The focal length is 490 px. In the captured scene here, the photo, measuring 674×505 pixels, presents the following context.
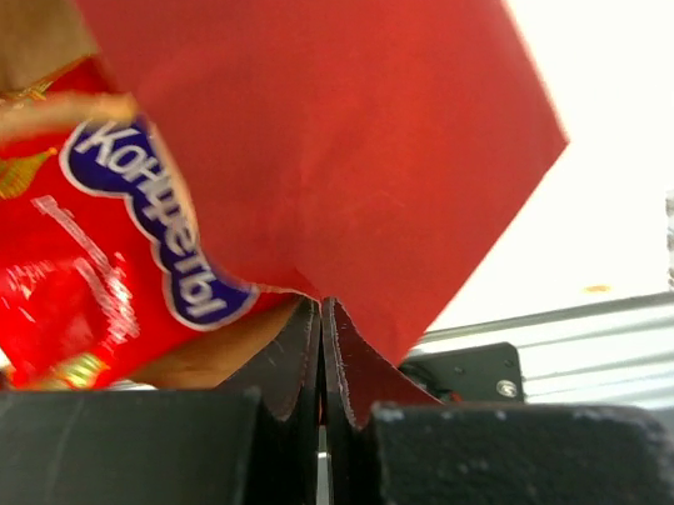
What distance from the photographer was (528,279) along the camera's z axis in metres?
0.405

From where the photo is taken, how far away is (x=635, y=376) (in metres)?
0.411

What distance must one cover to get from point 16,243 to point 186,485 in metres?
0.192

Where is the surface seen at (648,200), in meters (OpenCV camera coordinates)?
(0.249, -0.042, 0.395)

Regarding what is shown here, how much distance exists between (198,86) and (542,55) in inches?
11.47

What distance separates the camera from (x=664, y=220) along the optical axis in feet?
1.305

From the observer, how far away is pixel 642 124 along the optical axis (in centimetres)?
38.6

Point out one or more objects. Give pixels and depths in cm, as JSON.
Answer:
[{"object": "cookie bag", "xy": [91, 254], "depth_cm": 18.8}]

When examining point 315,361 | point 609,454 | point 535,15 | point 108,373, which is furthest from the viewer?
point 535,15

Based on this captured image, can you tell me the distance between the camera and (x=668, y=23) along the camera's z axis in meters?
0.381

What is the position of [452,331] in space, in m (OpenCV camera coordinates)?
(0.095, 0.066, 0.411)

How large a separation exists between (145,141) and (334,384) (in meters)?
0.158

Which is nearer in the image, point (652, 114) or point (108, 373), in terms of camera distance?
point (108, 373)

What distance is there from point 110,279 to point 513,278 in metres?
0.317

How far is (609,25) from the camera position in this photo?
0.374 meters

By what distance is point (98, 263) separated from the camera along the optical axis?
0.188 m

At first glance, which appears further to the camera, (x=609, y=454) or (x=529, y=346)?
(x=529, y=346)

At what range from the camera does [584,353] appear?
40.9 cm
